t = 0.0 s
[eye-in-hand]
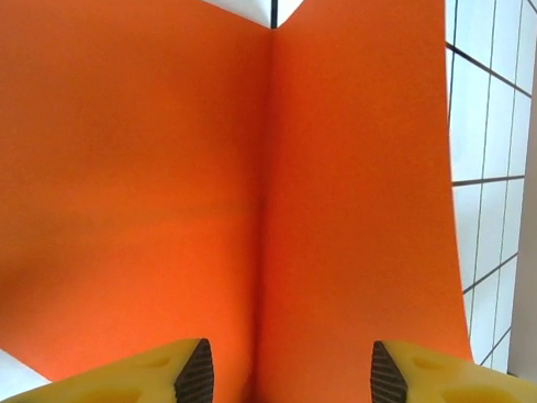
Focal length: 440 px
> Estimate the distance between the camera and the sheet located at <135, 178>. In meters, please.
0.128 meters
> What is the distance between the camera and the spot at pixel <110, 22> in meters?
0.118 meters
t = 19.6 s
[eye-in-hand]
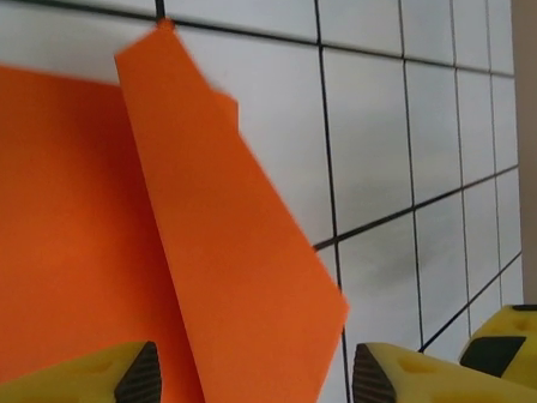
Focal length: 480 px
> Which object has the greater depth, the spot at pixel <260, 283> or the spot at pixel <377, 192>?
the spot at pixel <377, 192>
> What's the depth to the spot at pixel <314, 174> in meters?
0.235 meters
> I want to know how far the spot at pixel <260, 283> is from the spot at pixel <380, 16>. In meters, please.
0.213 meters
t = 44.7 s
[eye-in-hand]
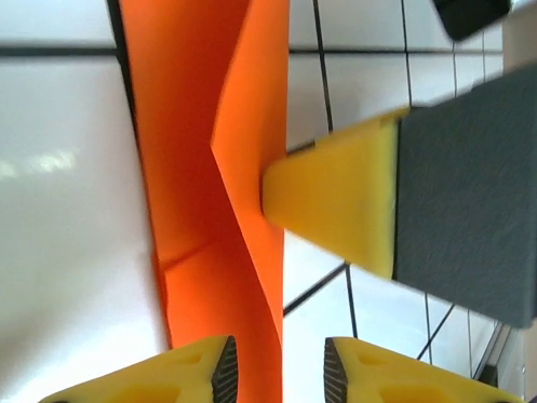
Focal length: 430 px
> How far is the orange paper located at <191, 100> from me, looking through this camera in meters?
0.129 meters
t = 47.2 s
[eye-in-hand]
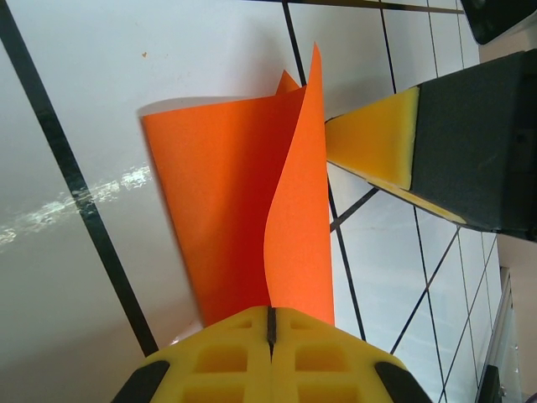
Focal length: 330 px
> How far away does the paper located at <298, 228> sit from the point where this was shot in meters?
0.113 meters
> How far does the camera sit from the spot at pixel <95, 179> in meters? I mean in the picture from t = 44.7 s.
0.108 meters
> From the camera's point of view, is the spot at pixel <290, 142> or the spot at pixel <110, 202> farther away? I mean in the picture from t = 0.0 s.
the spot at pixel <290, 142>
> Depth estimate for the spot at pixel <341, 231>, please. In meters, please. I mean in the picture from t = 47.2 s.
0.162 meters
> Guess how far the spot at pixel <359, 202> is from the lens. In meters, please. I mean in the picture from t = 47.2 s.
0.177 meters
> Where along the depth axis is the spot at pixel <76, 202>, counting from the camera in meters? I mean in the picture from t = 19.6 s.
0.139 meters
